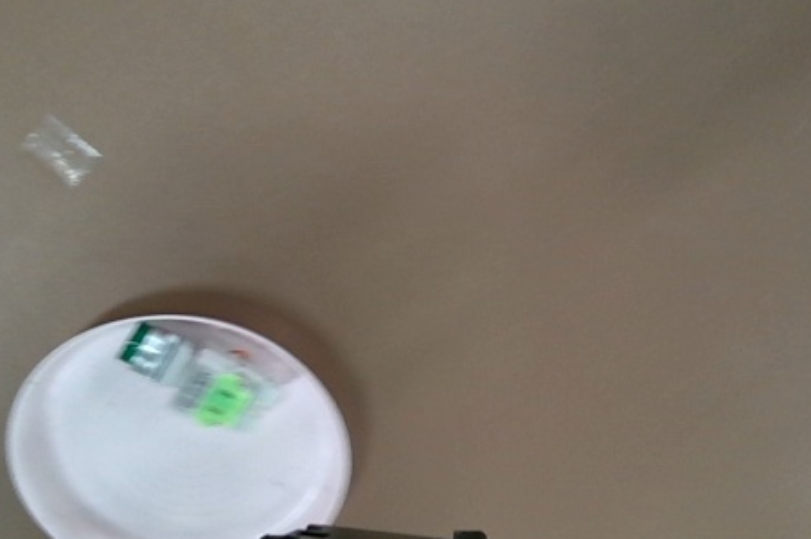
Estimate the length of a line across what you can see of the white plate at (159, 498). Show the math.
True span ≈ 18.4 cm
Edge pixels: (39, 523), (308, 368)
Apparent span = √((308 - 39)² + (523 - 368)²) = 310 px
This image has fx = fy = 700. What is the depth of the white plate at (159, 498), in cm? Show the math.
Distance from the camera = focal length × true span / apparent span = 700 × 18.4 / 310 = 41.5 cm
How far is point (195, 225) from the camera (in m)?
0.358
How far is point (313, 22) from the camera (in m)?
0.326
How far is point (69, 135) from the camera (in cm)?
33.5
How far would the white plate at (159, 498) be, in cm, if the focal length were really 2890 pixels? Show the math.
Distance from the camera = focal length × true span / apparent span = 2890 × 18.4 / 310 = 171.5 cm
